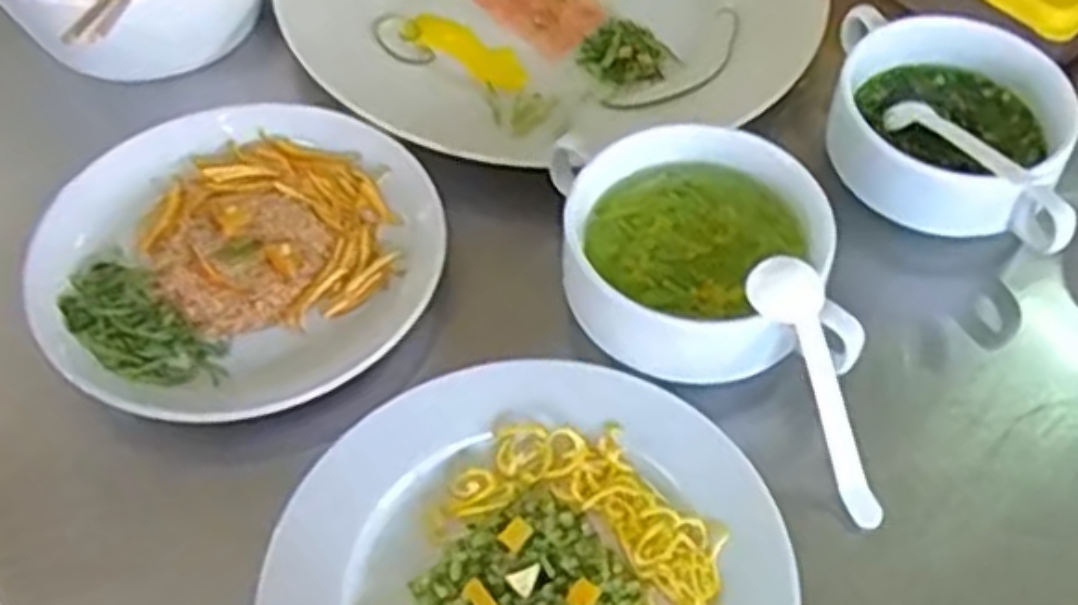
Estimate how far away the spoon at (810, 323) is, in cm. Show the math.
Edges: (758, 264), (879, 527)
Real size parallel to the image plane ≈ 10.6 cm
Size in pixels = √((879 − 758)² + (527 − 264)²) = 289 px
Focal length ≈ 1120 px
Depth = focal length × real size ÷ size in pixels = 1120 × 10.6 ÷ 289 = 41.1 cm
